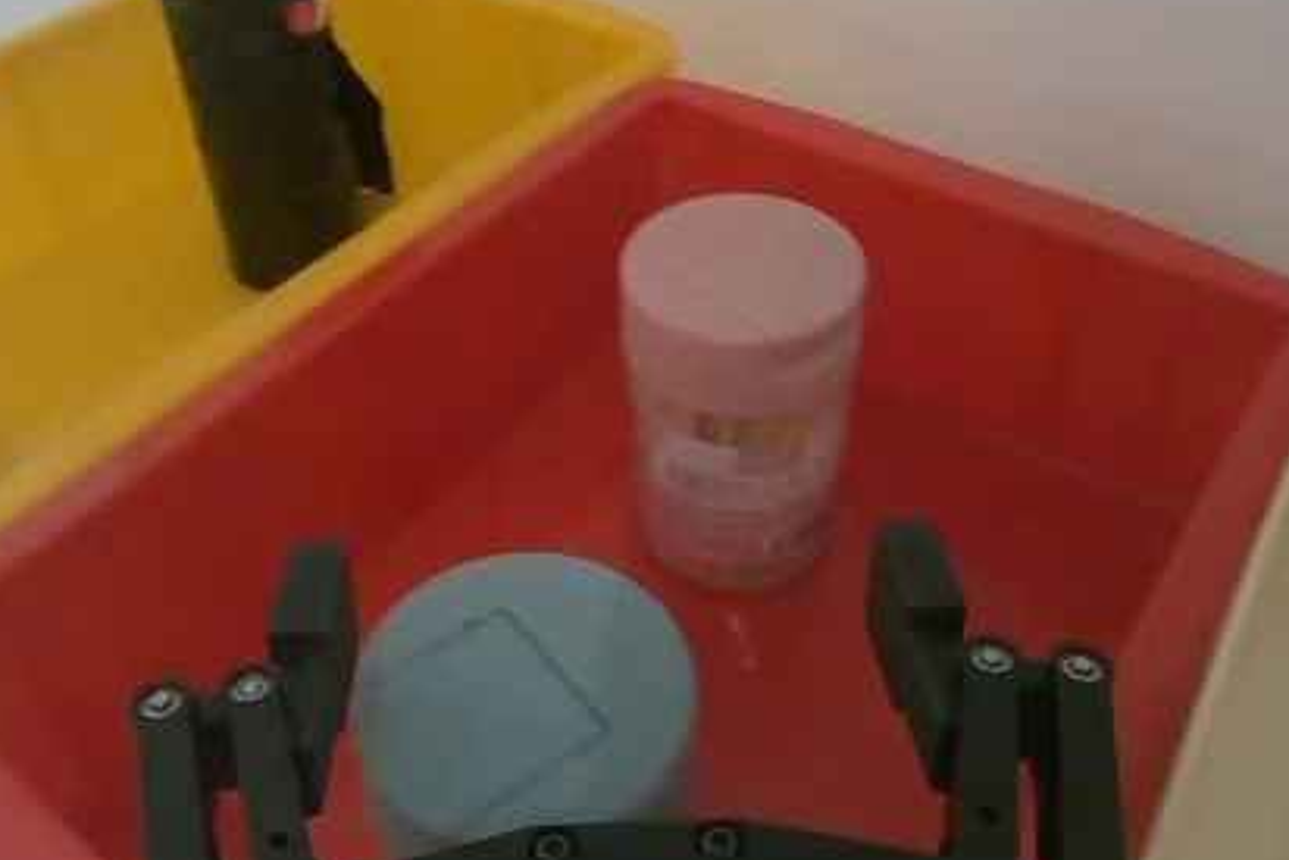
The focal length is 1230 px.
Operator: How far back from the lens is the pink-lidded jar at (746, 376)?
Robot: 23.7 centimeters.
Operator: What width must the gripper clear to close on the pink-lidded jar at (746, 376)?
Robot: 4.5 centimeters.
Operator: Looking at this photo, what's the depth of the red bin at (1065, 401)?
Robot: 29.4 centimeters.
